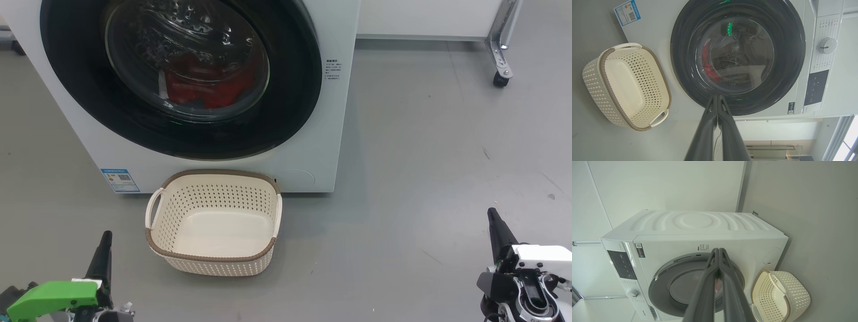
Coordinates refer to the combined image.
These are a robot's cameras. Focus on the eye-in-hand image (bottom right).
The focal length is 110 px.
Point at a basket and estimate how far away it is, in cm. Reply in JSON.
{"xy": [797, 293], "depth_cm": 43.3}
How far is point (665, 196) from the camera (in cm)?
81.4
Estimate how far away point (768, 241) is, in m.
0.48
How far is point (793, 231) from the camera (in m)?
0.51
